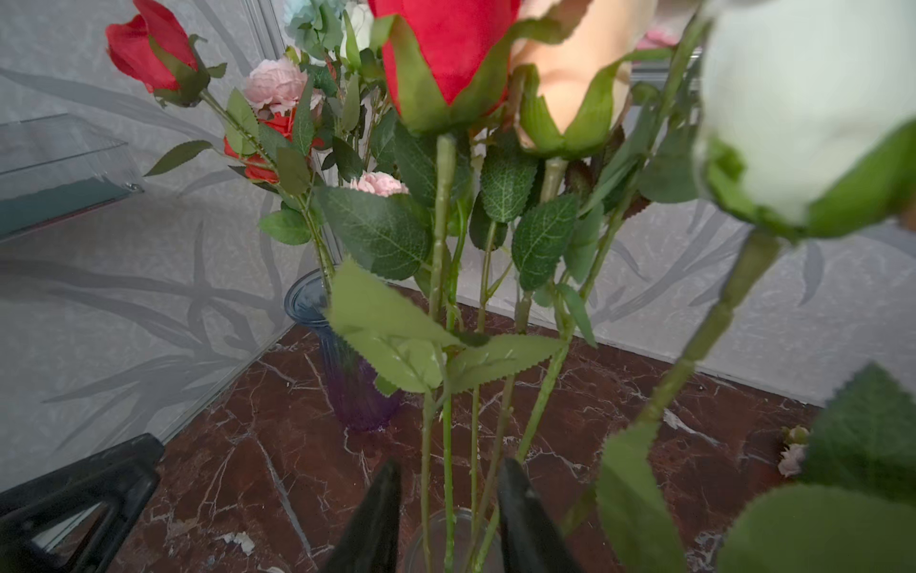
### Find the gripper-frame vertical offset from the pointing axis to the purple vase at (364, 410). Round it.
Down: 26 centimeters.

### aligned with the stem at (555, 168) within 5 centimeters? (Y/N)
N.

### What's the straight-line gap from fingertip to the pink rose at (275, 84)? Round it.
Roughly 38 centimeters.

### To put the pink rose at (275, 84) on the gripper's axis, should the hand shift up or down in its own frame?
Up.

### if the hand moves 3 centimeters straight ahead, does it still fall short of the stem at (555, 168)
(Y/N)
Y.

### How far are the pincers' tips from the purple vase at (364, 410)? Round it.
Roughly 39 centimeters.

